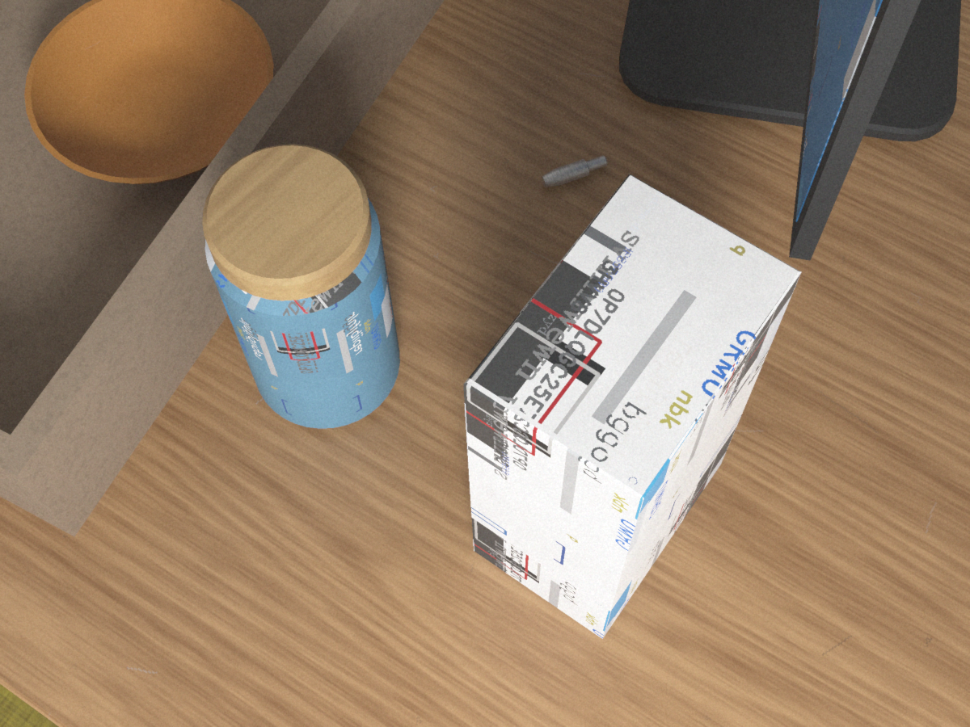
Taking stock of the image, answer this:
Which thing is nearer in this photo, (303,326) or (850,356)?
(303,326)

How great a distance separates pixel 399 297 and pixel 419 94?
0.388ft

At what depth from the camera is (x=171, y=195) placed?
2.109 ft

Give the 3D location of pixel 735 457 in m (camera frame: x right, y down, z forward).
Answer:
(0.112, 0.042, 0.583)

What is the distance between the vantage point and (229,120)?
0.654 metres

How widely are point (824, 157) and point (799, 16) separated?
264mm

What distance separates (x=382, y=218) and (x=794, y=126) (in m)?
0.213

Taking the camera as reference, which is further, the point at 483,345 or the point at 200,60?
the point at 200,60

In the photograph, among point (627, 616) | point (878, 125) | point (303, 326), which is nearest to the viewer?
point (303, 326)

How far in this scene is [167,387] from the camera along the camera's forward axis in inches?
23.30

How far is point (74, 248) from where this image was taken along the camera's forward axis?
0.630 metres

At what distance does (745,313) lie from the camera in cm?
41.8

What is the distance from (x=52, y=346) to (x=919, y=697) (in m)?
0.411

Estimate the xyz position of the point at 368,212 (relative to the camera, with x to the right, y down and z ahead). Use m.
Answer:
(-0.043, -0.056, 0.485)

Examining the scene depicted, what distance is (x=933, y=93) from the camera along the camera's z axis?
2.151ft

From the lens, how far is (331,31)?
0.595 m

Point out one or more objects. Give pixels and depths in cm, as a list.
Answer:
- box [617, 398]: 40.6 cm
- bowl [145, 86]: 66.7 cm

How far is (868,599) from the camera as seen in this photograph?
55.5 centimetres
